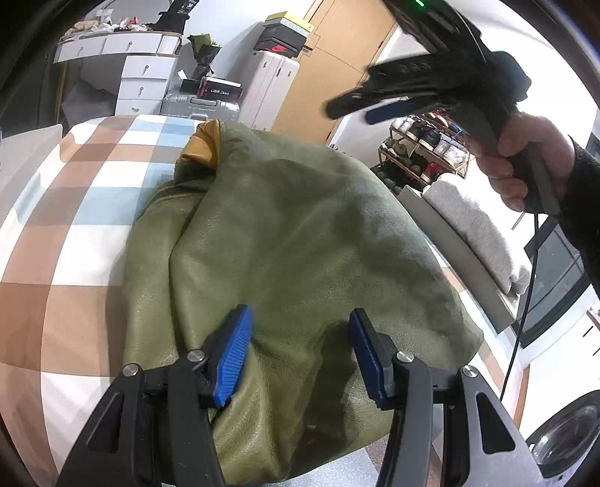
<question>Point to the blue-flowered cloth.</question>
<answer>No blue-flowered cloth visible.</answer>
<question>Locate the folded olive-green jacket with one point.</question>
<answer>(300, 232)</answer>
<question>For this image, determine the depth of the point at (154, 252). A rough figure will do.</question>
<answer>Approx. 10 cm.</answer>
